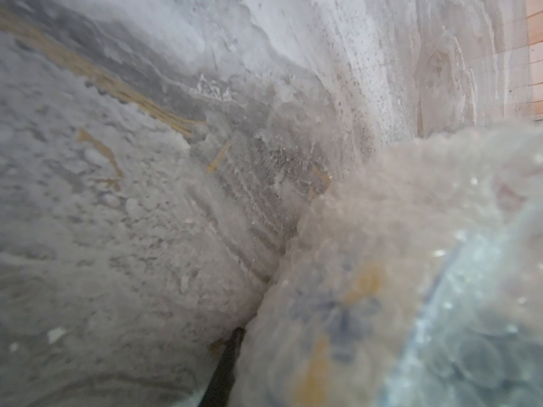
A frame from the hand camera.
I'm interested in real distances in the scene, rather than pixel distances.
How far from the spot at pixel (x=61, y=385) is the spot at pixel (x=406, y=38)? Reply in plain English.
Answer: The segment joining the spot at pixel (x=406, y=38) and the spot at pixel (x=61, y=385) has a length of 220 millimeters.
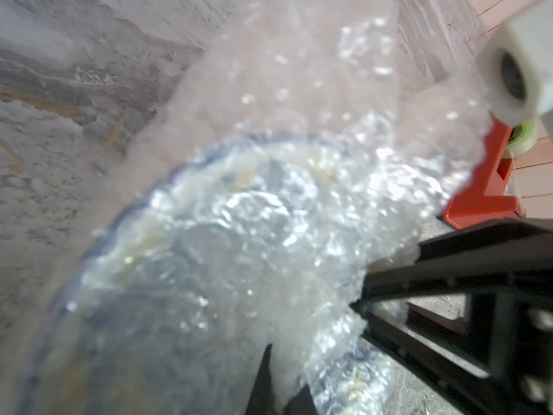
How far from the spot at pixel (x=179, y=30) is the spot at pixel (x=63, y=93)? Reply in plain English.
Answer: The segment joining the spot at pixel (x=63, y=93) and the spot at pixel (x=179, y=30) has a length of 59 millimeters.
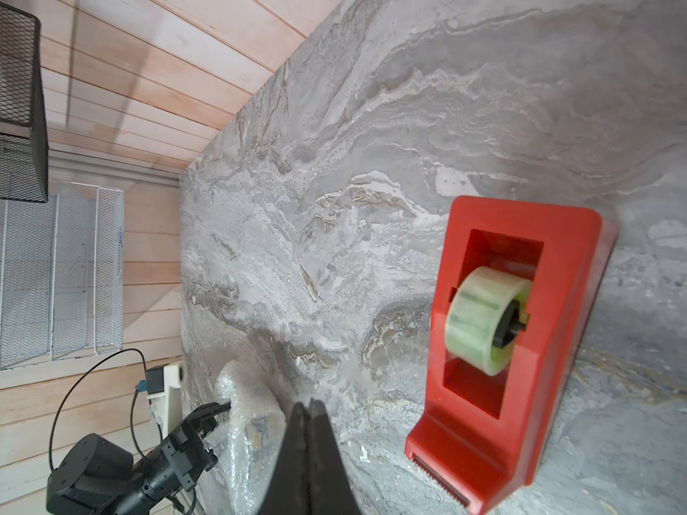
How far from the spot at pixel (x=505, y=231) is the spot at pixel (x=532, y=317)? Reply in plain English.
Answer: The segment joining the spot at pixel (x=532, y=317) and the spot at pixel (x=505, y=231) has a length of 38 millimeters.
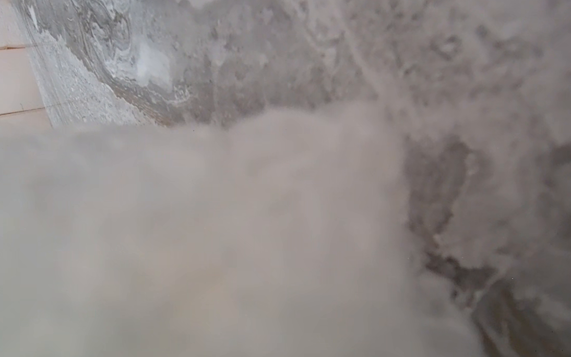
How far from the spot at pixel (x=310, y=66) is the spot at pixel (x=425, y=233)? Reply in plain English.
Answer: The segment joining the spot at pixel (x=425, y=233) and the spot at pixel (x=310, y=66) has a length of 43 millimeters.
